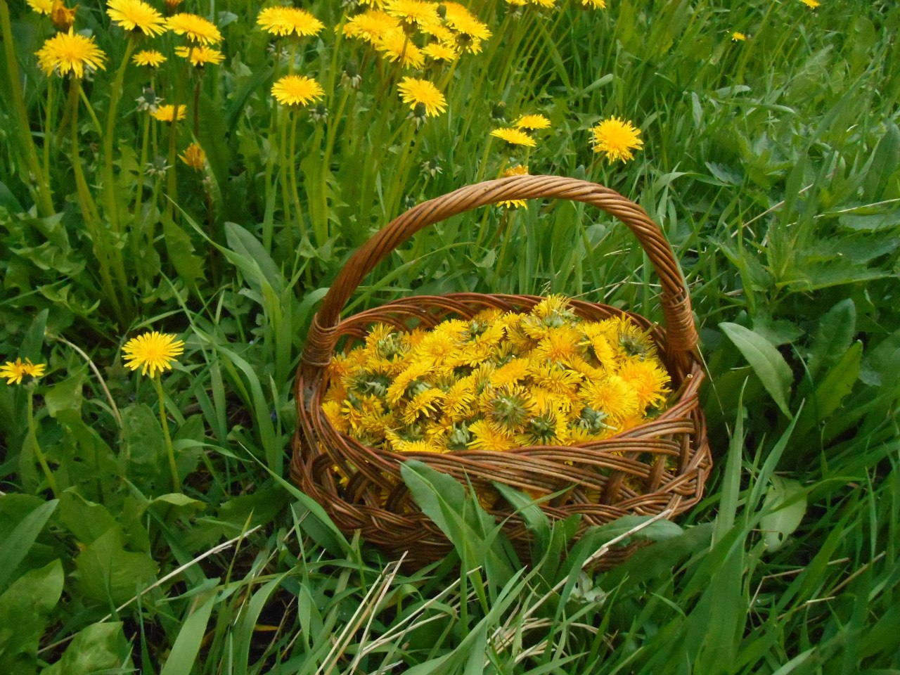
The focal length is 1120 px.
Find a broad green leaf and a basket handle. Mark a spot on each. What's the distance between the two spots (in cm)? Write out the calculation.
Broad green leaf: pixel (763, 362), depth ≈ 81.9 cm
Basket handle: pixel (489, 196), depth ≈ 72.4 cm
Gap across the image ≈ 23.0 cm
Depth gap = 81.9 − 72.4 = 9.5 cm
Total distance = √(gap across the image² + depth gap²) = √(23.0² + 9.5²) = 24.9 cm
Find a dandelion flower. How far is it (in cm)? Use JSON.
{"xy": [70, 54], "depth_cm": 78.0}
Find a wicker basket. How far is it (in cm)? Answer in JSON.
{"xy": [510, 467], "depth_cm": 71.7}
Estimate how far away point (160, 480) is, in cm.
77.8
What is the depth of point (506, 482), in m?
0.72
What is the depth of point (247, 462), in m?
0.83
